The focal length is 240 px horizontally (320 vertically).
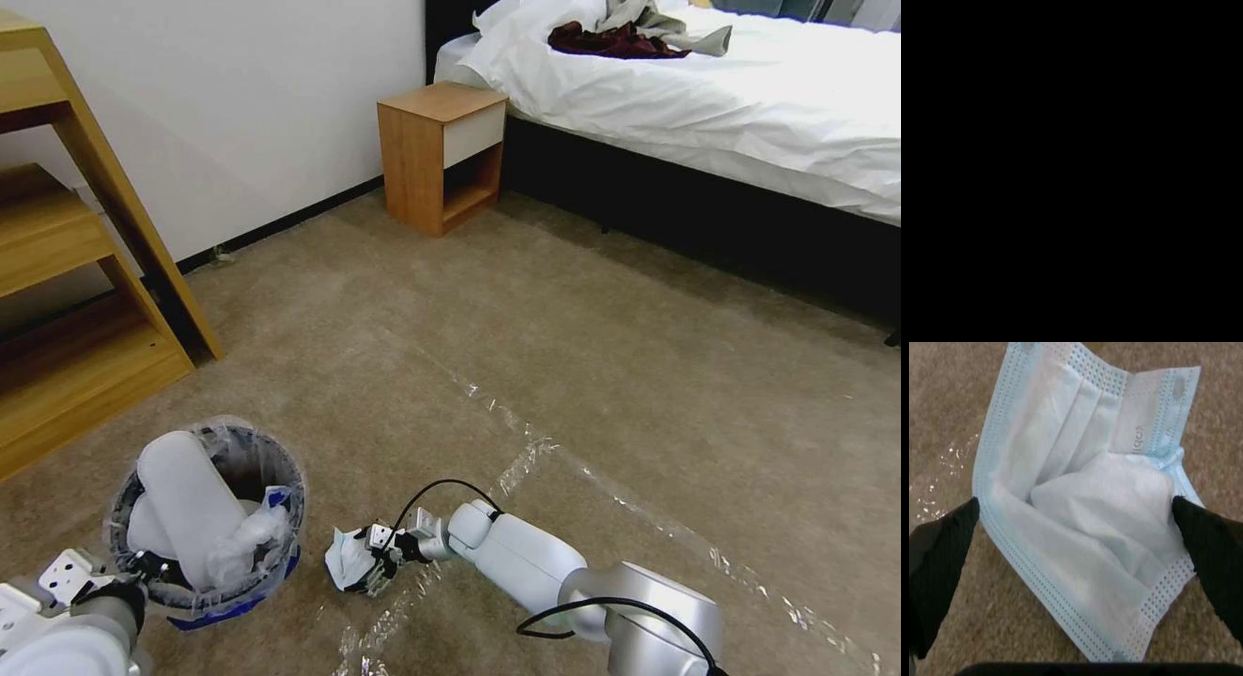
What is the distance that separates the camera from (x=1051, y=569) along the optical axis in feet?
0.406

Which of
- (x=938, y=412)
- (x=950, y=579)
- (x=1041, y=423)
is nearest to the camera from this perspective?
(x=950, y=579)

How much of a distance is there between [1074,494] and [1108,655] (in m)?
0.061

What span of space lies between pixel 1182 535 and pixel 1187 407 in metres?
0.057

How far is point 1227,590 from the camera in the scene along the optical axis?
9.1cm

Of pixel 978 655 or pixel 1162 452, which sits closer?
pixel 978 655

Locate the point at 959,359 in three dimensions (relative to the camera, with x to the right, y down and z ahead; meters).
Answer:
(-0.104, -0.101, 0.207)

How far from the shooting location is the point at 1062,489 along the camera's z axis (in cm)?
13.3

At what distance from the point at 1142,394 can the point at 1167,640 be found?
0.320ft

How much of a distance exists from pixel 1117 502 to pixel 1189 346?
0.451 ft

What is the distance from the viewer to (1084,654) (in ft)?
0.367

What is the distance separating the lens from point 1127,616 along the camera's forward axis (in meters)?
0.116

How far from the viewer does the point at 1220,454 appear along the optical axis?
6.09 inches

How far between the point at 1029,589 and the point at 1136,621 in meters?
0.054

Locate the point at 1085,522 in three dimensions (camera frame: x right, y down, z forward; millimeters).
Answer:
(5, 5, 127)

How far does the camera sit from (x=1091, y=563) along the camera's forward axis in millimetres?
122

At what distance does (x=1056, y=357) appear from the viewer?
0.132 m

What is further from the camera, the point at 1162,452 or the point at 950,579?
the point at 1162,452

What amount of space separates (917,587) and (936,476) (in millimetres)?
102

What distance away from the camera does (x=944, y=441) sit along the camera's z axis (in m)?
0.168

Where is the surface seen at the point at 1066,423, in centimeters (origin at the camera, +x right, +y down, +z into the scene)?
(-0.6, -3.7, 13.8)

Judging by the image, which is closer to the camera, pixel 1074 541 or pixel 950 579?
pixel 950 579

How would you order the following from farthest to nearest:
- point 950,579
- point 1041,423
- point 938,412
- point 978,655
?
1. point 938,412
2. point 1041,423
3. point 978,655
4. point 950,579
